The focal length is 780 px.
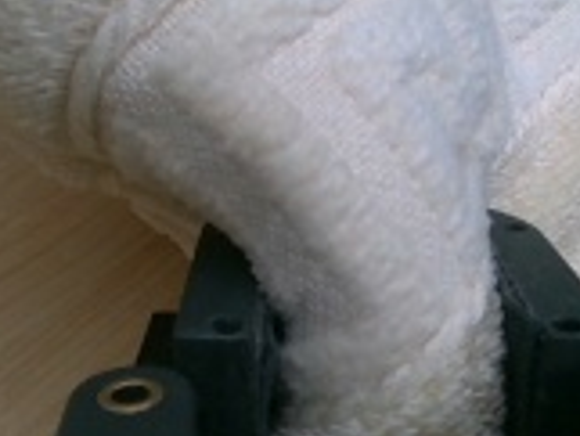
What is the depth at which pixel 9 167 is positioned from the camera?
0.569 ft

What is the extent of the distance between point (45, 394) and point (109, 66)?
89mm

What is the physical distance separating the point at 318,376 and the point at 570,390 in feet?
0.083

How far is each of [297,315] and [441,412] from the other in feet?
0.060

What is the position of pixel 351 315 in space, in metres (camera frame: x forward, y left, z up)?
(0.082, -0.006, -0.010)

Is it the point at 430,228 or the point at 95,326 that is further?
the point at 95,326

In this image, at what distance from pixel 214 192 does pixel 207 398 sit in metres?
0.022

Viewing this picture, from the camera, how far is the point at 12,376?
0.147 m

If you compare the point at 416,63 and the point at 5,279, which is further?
the point at 5,279

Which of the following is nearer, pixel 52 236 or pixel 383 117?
pixel 383 117

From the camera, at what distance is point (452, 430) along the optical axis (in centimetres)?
8.2

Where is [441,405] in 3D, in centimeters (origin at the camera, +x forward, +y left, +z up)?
(8.1, -1.6, -2.0)

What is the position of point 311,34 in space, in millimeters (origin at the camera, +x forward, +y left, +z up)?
(82, -2, 19)

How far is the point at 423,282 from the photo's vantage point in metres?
0.082

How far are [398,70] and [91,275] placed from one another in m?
0.098

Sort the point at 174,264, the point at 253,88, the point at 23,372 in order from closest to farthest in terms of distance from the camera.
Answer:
1. the point at 253,88
2. the point at 23,372
3. the point at 174,264

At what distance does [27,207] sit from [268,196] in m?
0.104

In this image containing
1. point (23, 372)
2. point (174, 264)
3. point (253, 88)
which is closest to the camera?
point (253, 88)

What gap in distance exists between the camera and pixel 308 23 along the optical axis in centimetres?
8.1

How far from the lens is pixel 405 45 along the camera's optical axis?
0.088 m

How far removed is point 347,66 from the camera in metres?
0.083

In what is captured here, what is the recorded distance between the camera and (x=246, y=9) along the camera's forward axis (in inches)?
3.08

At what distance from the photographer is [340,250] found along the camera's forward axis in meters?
0.080
